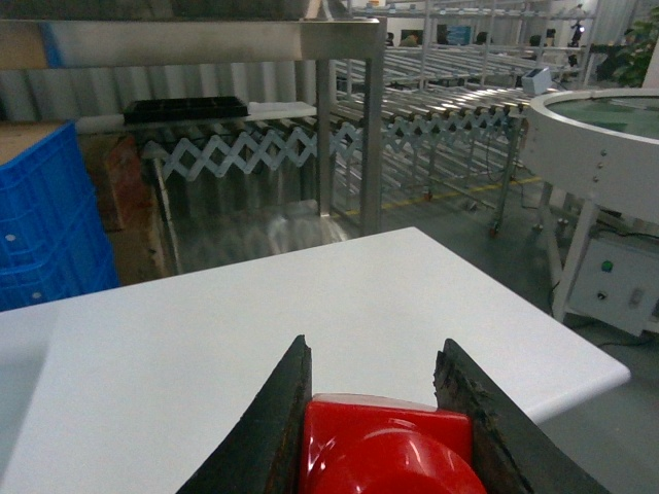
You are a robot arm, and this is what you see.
Tell me how far into the scene pixel (389, 458) sits, measured from the camera.
6.6 cm.

Please verify whether the lens is less than 4 cm from pixel (261, 423).
No.

how far is pixel (389, 458) from pixel (60, 456) in real life
48.6 cm.

Does pixel (228, 156) fall at a range of less than 68 cm from the camera?
No.

What's the as-the-crow-flies distance from pixel (139, 139) to pixel (228, 156)?
32.1 cm.

